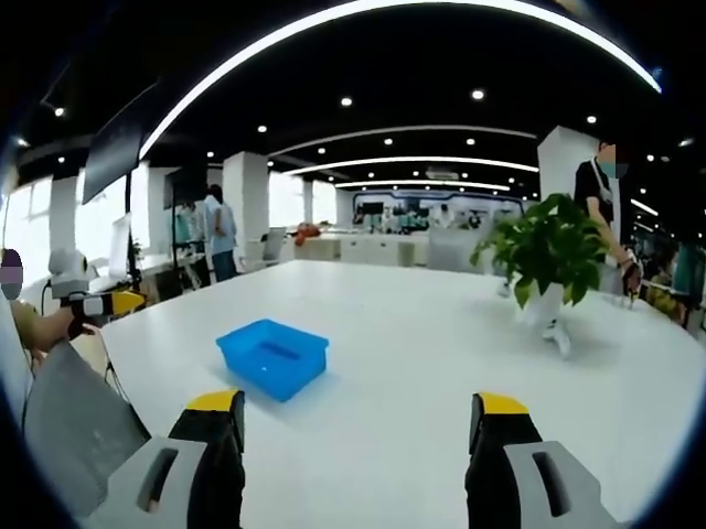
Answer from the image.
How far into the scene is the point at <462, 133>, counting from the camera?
about 3.19 meters
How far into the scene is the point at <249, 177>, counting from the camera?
about 3.62 meters
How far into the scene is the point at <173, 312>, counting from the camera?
about 0.56 meters
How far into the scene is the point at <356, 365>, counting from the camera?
about 0.38 meters
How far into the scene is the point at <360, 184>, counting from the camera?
about 5.32 meters
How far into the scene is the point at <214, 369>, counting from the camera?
about 0.34 meters
